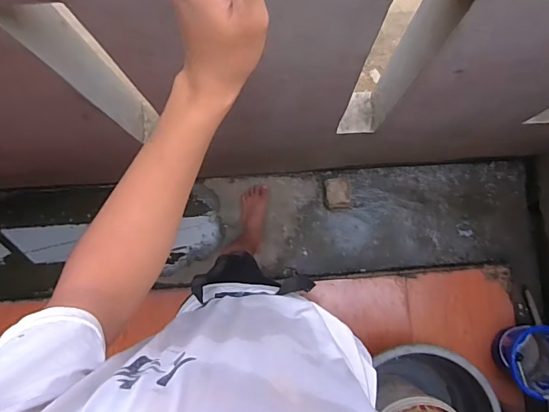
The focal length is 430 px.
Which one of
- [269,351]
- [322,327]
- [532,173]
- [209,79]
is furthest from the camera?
[532,173]

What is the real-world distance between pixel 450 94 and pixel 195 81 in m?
0.72

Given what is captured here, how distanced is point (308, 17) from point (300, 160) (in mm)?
1032

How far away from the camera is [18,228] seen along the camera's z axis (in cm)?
183.4

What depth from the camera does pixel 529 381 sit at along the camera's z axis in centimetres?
146.9

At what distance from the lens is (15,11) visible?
0.62 metres

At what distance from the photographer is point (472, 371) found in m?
1.33

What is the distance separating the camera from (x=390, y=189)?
1.66 m

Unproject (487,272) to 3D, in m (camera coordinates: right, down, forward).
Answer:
(0.836, 0.260, 1.616)

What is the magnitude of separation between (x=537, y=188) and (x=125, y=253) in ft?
5.45

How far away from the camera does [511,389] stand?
149.2 cm

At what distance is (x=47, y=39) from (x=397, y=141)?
1.03 m

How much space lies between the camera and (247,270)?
958mm

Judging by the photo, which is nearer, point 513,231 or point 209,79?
point 209,79

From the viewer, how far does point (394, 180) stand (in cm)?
166.7

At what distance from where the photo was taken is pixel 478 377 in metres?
1.32

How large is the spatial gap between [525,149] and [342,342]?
1430mm

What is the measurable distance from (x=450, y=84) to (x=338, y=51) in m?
0.29

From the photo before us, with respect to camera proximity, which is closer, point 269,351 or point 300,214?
point 269,351

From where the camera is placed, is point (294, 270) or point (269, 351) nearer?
point (269, 351)

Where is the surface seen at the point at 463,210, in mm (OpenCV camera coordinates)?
(756, 19, 1672)

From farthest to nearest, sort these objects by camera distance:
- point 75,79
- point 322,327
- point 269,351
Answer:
point 75,79
point 322,327
point 269,351

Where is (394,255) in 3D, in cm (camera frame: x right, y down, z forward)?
(46.9, 19.3, 164.0)
